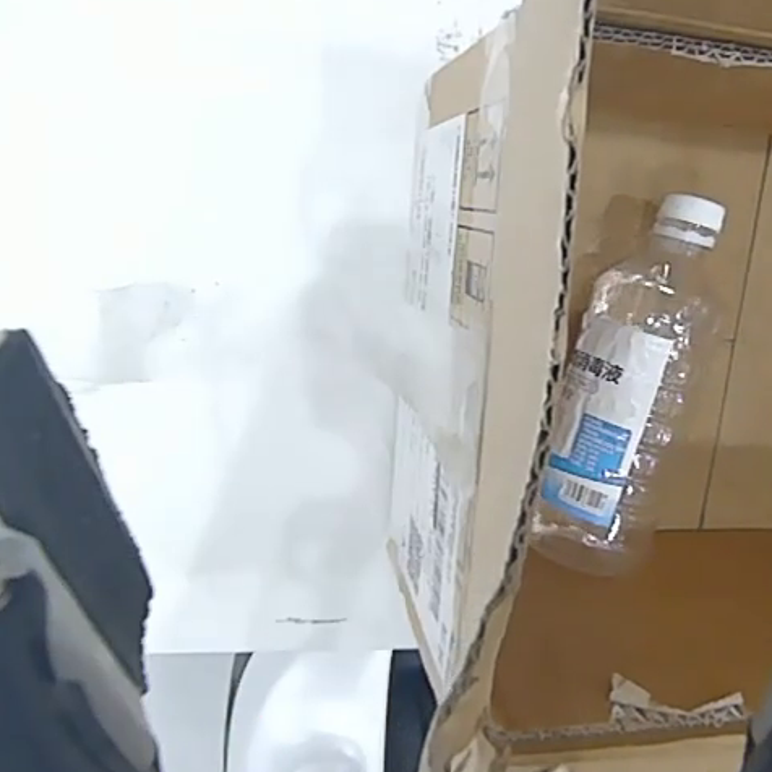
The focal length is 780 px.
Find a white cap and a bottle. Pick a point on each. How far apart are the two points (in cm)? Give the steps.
White cap: pixel (690, 218), depth ~ 35.3 cm
Bottle: pixel (646, 318), depth ~ 34.9 cm
Offset across the image ~ 5.1 cm
Depth offset = 35.3 - 34.9 = 0.4 cm
Distance = sqrt(offset across the image**2 + depth offset**2) = sqrt(5.1**2 + 0.4**2) = 5.1 cm
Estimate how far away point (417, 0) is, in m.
0.35
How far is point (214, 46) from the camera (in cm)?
33.9
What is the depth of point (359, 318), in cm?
38.1
